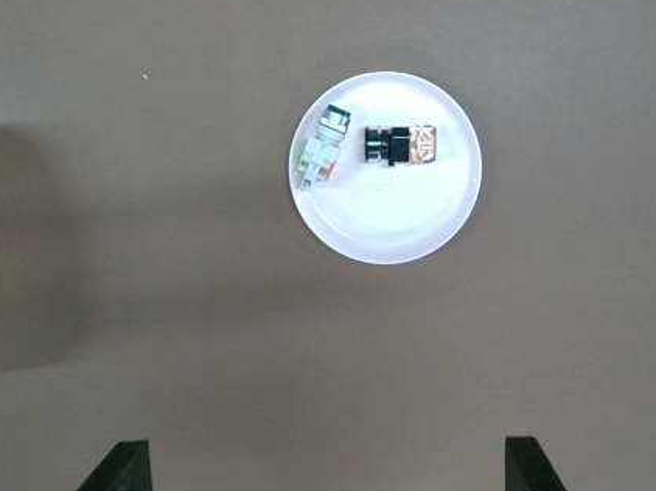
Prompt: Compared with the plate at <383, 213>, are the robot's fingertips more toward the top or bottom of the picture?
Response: The robot's fingertips are closer to the bottom edge than the plate at <383, 213>.

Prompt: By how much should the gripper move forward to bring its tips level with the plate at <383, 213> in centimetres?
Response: To be level with the plate at <383, 213>, the gripper must still advance 44.4 centimetres.

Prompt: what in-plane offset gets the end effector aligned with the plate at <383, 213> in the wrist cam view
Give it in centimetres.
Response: The in-plane displacement between the gripper axis and the plate at <383, 213> amounts to 3.1 centimetres to the right and 2.6 centimetres up.

